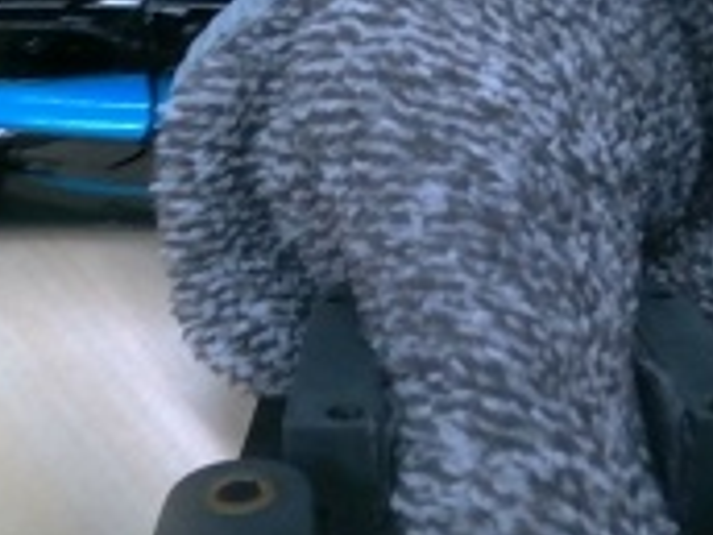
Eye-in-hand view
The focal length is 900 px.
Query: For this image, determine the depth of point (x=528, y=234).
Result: The camera is 79 millimeters from point (x=528, y=234).
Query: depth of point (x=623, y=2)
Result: 85 millimeters from the camera.
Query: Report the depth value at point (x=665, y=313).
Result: I'd estimate 87 millimeters.
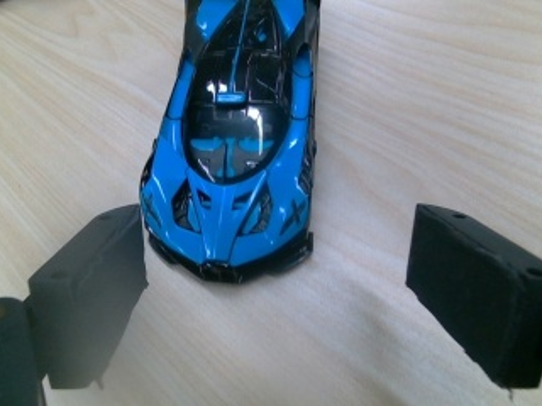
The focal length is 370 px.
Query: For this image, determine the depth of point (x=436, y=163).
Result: The camera is 163 millimeters from point (x=436, y=163).
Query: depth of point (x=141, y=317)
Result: 141 millimeters from the camera.
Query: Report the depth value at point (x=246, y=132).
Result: I'd estimate 146 millimeters.
